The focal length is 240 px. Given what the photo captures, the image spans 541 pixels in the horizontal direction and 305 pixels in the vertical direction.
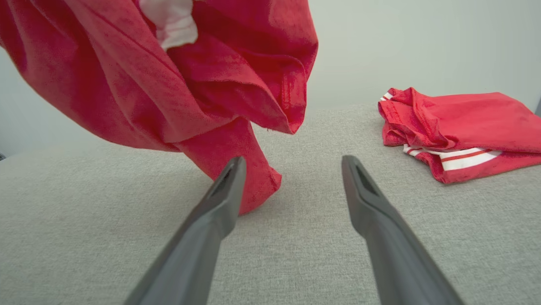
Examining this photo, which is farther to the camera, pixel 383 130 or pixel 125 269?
pixel 383 130

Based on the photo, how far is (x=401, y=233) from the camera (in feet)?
0.223

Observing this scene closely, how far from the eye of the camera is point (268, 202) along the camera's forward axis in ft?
0.866

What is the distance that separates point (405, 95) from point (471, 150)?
0.131 m

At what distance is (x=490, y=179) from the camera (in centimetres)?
24.0

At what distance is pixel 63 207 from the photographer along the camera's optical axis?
323mm

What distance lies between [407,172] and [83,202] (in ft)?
1.319

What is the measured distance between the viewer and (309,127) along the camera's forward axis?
39.1 centimetres

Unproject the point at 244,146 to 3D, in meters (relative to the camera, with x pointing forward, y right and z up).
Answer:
(0.207, -0.022, 0.005)

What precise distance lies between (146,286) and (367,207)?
6.5cm

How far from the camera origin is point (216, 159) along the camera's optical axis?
20.5 centimetres

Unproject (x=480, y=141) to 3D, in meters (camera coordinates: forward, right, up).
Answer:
(0.249, 0.229, 0.012)

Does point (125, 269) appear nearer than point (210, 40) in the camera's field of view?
No

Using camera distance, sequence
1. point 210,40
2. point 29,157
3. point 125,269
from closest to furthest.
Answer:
point 210,40
point 125,269
point 29,157

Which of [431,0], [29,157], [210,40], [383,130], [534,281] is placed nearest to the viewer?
[210,40]

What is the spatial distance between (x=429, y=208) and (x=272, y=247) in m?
0.153

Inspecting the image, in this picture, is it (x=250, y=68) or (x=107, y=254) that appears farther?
(x=107, y=254)

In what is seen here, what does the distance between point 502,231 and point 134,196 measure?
38.8cm

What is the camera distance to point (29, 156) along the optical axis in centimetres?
51.1

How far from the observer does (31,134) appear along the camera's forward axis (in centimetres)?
92.5

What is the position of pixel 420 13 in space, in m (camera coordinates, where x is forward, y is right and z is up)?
(0.601, 0.398, 0.370)

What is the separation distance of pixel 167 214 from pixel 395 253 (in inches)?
10.27

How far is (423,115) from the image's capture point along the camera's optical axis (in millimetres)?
291
